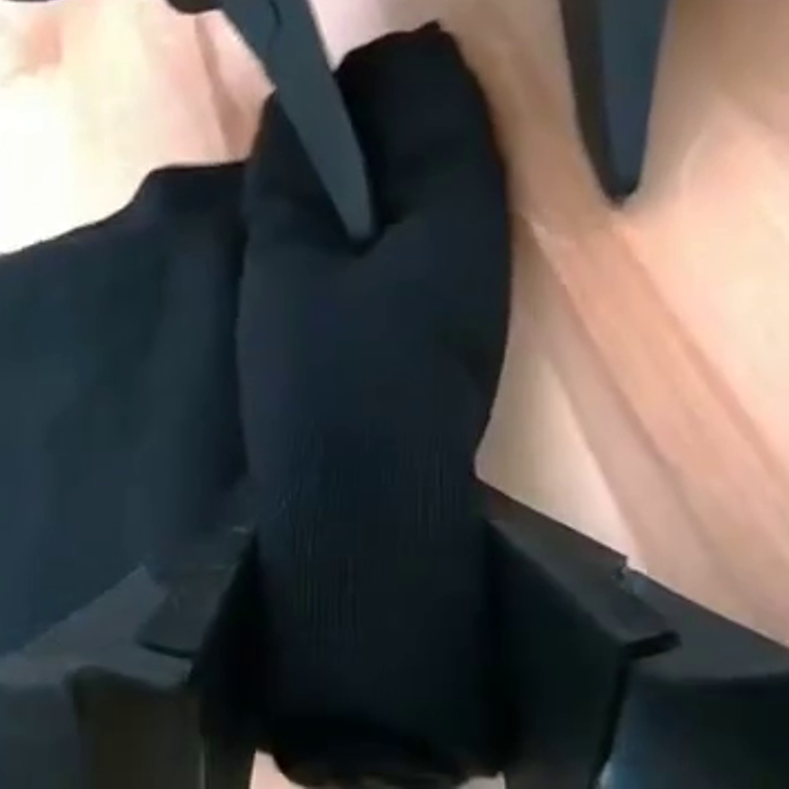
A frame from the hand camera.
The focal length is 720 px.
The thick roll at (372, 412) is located 1.8cm from the end effector's fingertips.
